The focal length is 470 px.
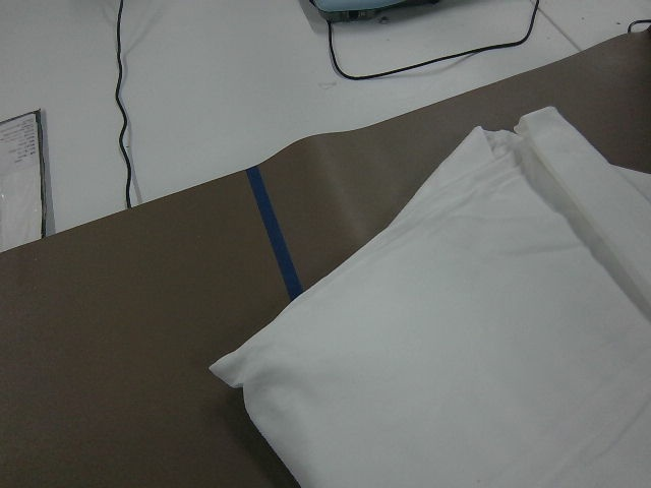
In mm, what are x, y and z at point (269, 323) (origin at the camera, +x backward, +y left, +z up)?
(-302, 36, -49)

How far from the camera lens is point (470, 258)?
0.33m

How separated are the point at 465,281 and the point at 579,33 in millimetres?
437

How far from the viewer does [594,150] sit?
1.124 feet

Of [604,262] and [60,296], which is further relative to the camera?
[60,296]

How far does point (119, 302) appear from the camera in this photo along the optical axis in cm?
33.8

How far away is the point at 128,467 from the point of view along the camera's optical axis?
283 millimetres

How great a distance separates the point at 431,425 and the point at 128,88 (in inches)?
21.69

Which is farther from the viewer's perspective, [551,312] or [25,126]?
[25,126]

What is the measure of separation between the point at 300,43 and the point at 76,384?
0.49 metres

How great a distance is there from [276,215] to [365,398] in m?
0.15

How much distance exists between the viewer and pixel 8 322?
33.9 centimetres

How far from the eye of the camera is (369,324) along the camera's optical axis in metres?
0.31

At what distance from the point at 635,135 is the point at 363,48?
0.35 meters

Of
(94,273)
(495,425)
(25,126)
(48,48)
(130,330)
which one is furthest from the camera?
(48,48)

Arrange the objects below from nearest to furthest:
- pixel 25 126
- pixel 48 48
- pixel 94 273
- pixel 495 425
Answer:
1. pixel 495 425
2. pixel 94 273
3. pixel 25 126
4. pixel 48 48

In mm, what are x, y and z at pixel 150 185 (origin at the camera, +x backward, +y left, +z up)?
(-526, 196, 68)

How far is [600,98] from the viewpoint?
1.257 ft

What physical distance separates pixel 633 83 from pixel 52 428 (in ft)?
1.64

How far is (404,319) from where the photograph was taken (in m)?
0.31

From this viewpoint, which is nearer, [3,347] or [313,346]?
[313,346]

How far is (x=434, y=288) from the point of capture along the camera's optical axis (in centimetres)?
31.8

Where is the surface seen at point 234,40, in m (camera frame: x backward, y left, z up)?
(-0.633, 0.122, 0.277)
